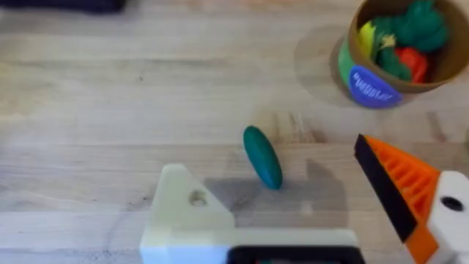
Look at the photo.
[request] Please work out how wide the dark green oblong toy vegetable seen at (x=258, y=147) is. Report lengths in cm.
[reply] 3.3
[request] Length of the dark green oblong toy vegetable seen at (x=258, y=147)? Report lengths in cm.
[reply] 8.9
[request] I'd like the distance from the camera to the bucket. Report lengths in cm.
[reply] 32.5
